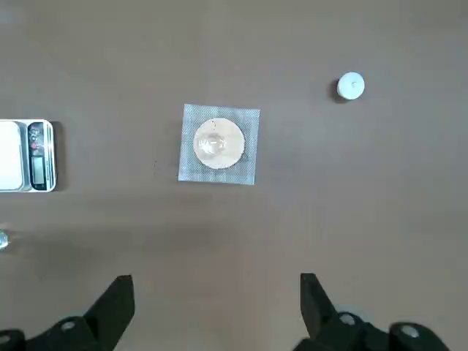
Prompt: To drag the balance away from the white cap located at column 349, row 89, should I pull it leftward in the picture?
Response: yes

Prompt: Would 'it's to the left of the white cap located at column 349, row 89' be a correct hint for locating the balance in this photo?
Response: yes

